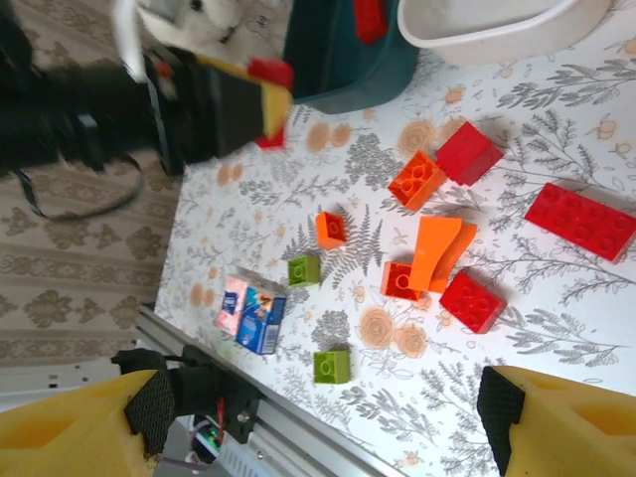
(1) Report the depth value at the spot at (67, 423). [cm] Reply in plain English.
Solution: The camera is 6.8 cm from the spot at (67, 423).
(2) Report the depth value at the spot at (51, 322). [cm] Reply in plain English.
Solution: The camera is 67.6 cm from the spot at (51, 322).
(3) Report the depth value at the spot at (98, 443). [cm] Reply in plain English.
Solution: The camera is 6.4 cm from the spot at (98, 443).
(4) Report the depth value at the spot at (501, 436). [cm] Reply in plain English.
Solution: The camera is 8.4 cm from the spot at (501, 436).
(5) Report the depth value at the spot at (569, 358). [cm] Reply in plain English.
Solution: The camera is 27.1 cm from the spot at (569, 358).
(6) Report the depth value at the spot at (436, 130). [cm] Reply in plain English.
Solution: The camera is 37.7 cm from the spot at (436, 130).
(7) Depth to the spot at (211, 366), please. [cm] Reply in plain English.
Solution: I'd estimate 54.8 cm.
